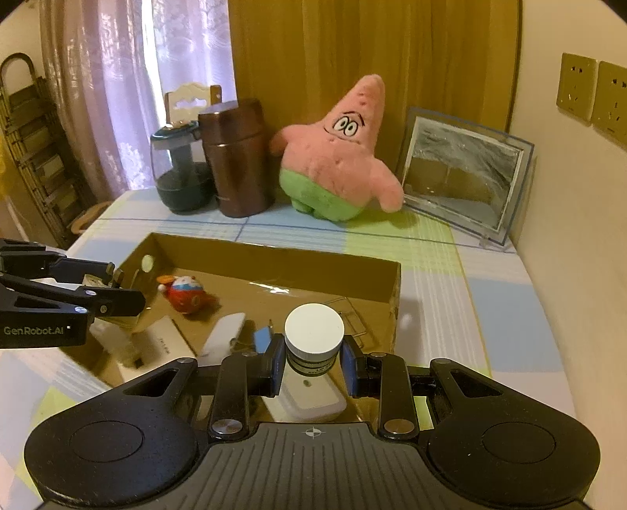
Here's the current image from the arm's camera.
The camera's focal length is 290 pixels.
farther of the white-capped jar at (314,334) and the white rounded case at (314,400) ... the white rounded case
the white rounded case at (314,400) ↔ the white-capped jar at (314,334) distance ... 11 centimeters
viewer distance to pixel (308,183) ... 41 centimeters
